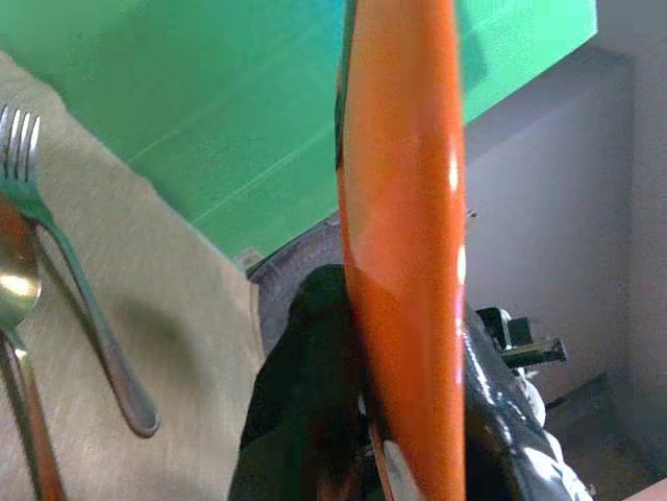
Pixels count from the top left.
Operator: Of the two, the surface at (110, 449) and the surface at (299, 196), which is closest to the camera?
Robot: The surface at (110, 449).
Operator: Compute the depth difference, the surface at (212, 395) minus the surface at (340, 307). Report lengths in centimeters.
Robot: Roughly 19.4 cm.
Operator: If I'm looking through this camera, how far away is the surface at (216, 266) in centimeters?
Robot: Roughly 41.6 cm.
Operator: Estimate depth: the surface at (218, 289). Report lengths in centimeters.
Robot: Roughly 38.8 cm.
Operator: I want to know how far the surface at (238, 295) is from the camera. Report lengths in centimeters.
Robot: Roughly 41.9 cm.
Operator: How far is the surface at (216, 266) away from the surface at (238, 295) in centimeters?
Robot: Roughly 3.6 cm.
Operator: Measure how far the surface at (110, 449) and the surface at (299, 196) are from each other. Report lengths in centimeters.
Robot: Roughly 31.2 cm.
